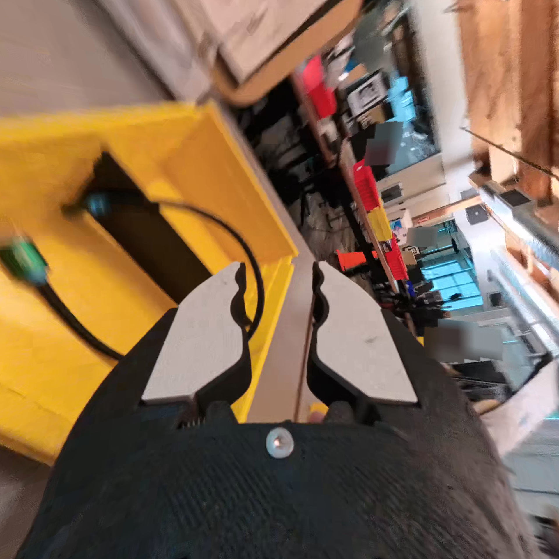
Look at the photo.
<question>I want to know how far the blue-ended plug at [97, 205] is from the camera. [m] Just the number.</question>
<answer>0.190</answer>
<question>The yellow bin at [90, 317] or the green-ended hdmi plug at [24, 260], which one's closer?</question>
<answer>green-ended hdmi plug</answer>
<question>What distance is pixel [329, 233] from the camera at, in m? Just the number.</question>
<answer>3.671</answer>
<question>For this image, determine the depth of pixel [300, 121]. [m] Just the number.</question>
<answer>1.475</answer>
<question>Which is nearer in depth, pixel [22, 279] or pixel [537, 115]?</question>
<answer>pixel [22, 279]</answer>
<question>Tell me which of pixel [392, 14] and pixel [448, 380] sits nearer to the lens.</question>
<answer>pixel [448, 380]</answer>
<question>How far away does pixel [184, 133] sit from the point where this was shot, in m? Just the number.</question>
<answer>0.268</answer>
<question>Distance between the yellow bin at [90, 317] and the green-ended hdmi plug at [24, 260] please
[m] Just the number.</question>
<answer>0.061</answer>
